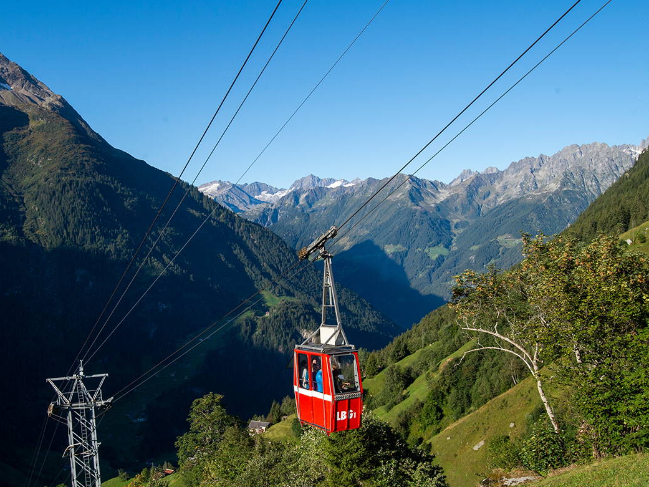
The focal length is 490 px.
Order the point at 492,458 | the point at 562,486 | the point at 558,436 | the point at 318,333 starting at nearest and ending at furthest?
1. the point at 562,486
2. the point at 318,333
3. the point at 558,436
4. the point at 492,458

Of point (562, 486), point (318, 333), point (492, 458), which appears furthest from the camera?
point (492, 458)

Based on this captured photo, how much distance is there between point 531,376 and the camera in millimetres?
66799

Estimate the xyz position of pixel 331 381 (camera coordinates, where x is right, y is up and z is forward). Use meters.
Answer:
(0.25, -7.14, 25.50)

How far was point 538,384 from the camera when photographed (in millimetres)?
39050

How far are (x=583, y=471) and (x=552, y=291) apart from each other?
1289 centimetres

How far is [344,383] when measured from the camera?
85.4 ft

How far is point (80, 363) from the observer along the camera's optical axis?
38.2 m

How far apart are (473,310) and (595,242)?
11.5m

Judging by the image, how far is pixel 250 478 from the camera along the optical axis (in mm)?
45653

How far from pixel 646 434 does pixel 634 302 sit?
30.4ft

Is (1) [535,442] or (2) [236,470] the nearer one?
(1) [535,442]

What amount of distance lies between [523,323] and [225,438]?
44.7 metres

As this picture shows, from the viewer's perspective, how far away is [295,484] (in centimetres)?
4196

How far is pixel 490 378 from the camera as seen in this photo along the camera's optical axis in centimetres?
7801

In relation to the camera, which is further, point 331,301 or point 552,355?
point 552,355

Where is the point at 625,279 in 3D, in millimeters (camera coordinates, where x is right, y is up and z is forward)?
(19981, -2576, 36743)

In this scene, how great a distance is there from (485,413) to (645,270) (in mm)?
31968

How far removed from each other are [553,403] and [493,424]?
16.7m

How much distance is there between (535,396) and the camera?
5922 centimetres

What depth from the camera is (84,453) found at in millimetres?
37577

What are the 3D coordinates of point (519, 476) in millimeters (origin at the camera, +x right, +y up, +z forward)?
(12983, -15979, 35499)

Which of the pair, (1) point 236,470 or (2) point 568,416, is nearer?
(2) point 568,416
